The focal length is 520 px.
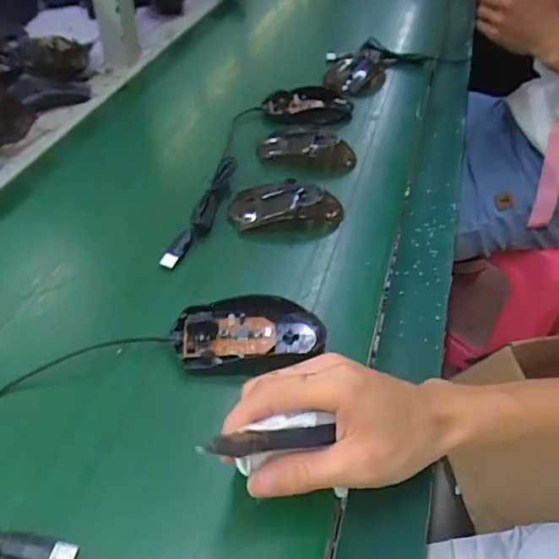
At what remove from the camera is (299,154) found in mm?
558

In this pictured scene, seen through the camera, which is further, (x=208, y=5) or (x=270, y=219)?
(x=208, y=5)

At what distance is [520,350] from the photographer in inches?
34.26

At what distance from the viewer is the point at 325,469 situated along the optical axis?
0.911 feet

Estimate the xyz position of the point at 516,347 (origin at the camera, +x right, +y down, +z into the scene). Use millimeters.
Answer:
(394, 113, 865)

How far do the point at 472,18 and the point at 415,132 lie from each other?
1.244 feet

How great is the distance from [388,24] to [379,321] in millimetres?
1051

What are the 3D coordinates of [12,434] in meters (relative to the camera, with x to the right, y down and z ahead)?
(-0.184, 0.107, 0.357)

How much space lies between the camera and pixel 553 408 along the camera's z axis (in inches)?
13.06

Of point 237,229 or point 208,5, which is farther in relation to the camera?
point 208,5

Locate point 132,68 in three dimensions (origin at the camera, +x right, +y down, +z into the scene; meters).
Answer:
(-0.211, -0.304, 0.749)

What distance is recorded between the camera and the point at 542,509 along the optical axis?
2.384 ft

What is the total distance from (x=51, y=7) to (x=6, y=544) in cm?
94.0

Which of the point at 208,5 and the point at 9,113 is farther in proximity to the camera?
the point at 208,5

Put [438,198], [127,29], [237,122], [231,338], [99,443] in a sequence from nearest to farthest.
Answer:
[99,443]
[231,338]
[438,198]
[237,122]
[127,29]

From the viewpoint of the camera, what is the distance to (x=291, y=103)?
0.650m

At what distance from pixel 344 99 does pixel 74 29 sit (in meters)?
0.477

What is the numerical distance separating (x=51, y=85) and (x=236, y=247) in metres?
0.358

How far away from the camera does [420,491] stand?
323mm

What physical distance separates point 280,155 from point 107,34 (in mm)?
359

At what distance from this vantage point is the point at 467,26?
2.859 feet

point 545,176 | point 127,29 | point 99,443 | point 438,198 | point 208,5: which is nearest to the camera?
point 99,443

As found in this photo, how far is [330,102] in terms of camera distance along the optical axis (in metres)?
0.650
